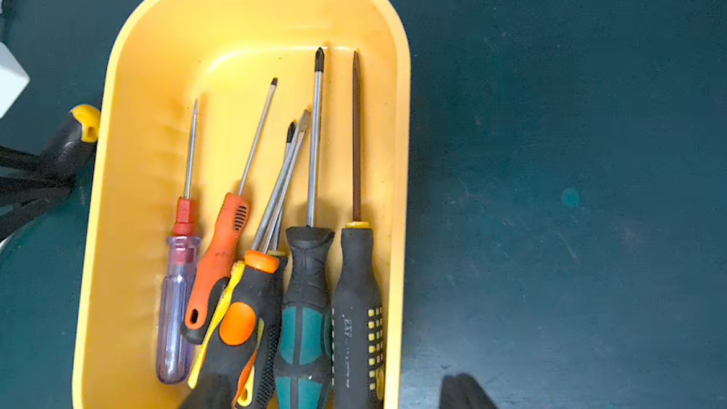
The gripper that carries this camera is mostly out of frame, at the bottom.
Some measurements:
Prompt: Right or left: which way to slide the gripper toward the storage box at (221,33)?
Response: left

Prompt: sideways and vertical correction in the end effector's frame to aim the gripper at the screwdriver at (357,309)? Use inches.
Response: right by 0.7 in, then down by 3.1 in

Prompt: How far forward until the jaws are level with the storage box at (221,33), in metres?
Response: 0.217 m

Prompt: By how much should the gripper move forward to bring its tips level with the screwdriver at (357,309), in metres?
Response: 0.110 m

